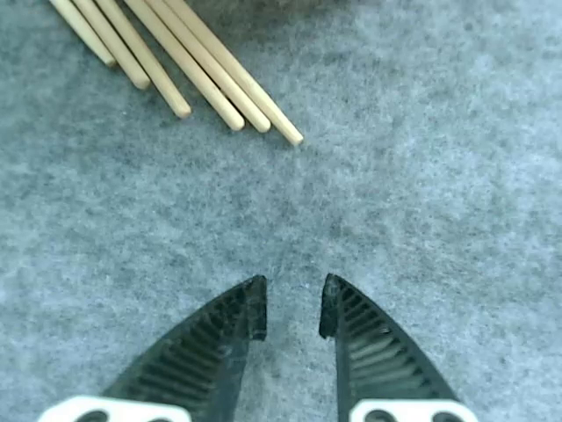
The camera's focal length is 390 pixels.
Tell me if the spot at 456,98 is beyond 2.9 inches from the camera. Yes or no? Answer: Yes.
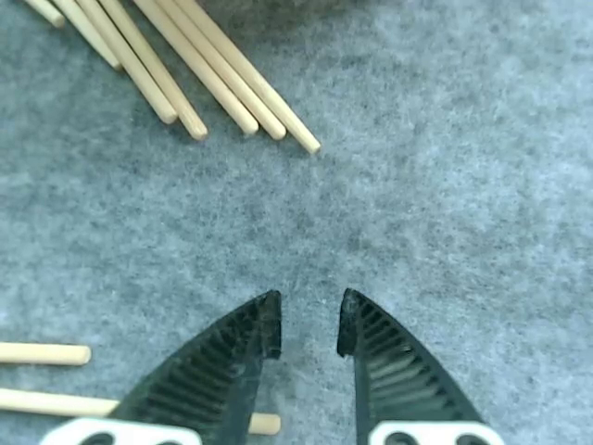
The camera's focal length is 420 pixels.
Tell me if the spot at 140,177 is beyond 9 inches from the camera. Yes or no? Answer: No.
